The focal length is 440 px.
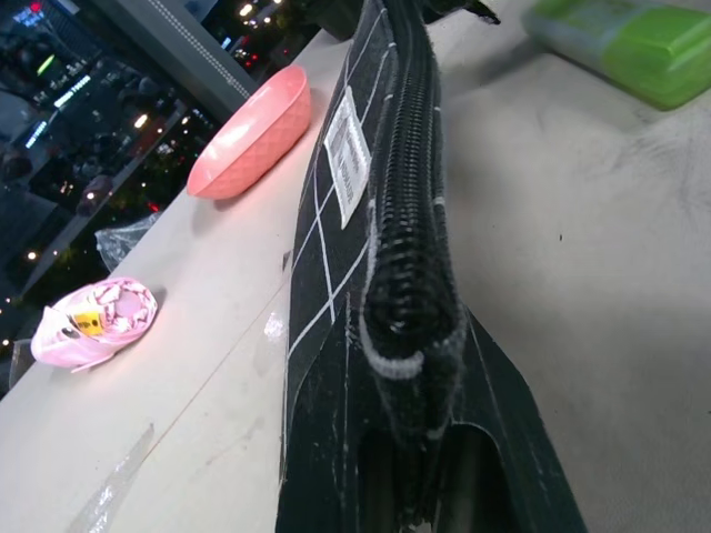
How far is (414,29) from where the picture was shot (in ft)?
0.381

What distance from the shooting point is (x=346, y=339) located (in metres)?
0.069

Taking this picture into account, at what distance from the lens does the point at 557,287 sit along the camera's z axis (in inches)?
4.83

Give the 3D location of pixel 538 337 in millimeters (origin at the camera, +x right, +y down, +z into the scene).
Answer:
(49, 18, 117)

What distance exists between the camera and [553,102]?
0.174 m

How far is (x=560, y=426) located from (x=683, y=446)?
2.3 cm

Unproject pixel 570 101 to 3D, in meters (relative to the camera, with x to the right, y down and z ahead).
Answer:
(0.084, -0.066, 0.167)

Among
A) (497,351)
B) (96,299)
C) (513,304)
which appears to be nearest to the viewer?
(497,351)

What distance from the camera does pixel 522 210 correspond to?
5.87 inches

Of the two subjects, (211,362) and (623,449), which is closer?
(623,449)

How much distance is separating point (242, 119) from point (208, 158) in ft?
0.193

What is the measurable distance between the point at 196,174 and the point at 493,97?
32.4 cm

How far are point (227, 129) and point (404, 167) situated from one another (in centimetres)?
45.2

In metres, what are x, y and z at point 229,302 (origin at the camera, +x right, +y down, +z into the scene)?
(-0.079, 0.020, 0.278)

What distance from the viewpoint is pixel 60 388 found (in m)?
0.435

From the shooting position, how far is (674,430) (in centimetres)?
8.4

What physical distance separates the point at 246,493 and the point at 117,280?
0.243 metres

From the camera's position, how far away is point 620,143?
0.138m

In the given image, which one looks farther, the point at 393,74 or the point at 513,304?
the point at 513,304

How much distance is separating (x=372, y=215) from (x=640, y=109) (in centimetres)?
11.9

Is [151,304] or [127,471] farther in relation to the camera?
[151,304]

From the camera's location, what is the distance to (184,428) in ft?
0.718

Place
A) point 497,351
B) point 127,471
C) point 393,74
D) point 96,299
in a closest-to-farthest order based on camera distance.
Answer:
1. point 497,351
2. point 393,74
3. point 127,471
4. point 96,299
